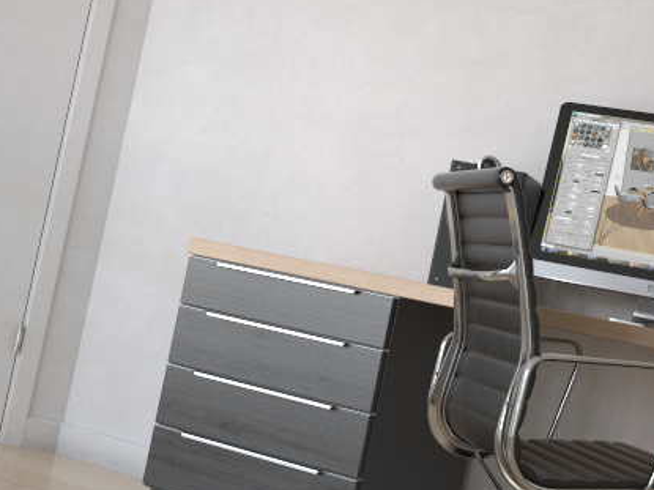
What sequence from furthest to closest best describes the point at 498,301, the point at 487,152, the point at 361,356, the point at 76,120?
the point at 76,120, the point at 487,152, the point at 361,356, the point at 498,301

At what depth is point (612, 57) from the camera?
3686 mm

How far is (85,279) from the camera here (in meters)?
4.56

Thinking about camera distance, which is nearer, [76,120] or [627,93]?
[627,93]

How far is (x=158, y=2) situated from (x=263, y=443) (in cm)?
175

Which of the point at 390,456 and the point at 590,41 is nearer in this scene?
the point at 390,456

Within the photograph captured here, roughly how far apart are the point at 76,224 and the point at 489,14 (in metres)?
1.52

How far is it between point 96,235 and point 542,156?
1.56 meters

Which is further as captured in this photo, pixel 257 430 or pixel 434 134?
pixel 434 134

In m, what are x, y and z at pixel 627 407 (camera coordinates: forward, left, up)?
(3.54, -0.77, -0.42)

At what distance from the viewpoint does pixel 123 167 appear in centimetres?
456

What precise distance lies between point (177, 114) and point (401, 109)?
0.81m

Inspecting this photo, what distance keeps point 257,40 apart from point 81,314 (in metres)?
1.05

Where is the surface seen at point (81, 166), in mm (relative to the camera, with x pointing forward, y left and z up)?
(4549, 775, 251)

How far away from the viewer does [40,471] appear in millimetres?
4149

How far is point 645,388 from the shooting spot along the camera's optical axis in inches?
139

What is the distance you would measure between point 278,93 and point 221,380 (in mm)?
1115

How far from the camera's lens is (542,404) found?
367 cm

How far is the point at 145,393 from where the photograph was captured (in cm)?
439

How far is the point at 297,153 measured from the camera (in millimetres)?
4201

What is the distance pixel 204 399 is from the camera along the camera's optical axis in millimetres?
3527

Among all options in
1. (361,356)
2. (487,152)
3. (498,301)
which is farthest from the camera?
(487,152)

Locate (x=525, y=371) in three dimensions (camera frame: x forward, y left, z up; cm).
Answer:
(256, -37, -23)
